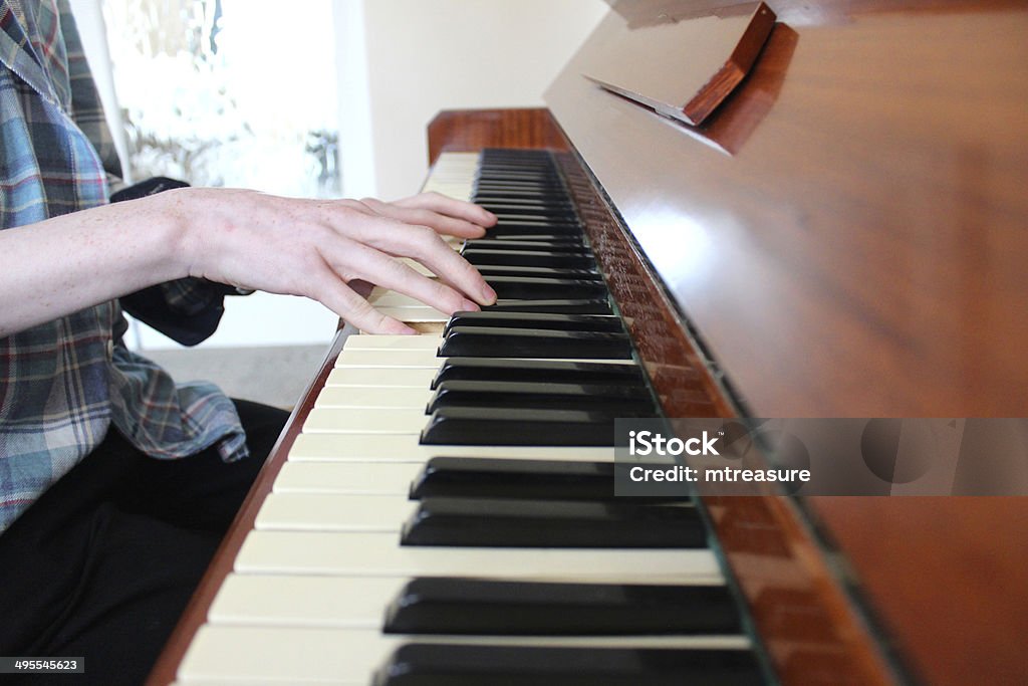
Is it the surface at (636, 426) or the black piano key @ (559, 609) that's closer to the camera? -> The black piano key @ (559, 609).
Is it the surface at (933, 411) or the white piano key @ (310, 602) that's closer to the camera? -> The surface at (933, 411).
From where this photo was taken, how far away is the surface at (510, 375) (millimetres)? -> 420 mm.
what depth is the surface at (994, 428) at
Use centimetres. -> 27 cm.
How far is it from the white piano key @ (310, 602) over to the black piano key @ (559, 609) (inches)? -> 3 in.
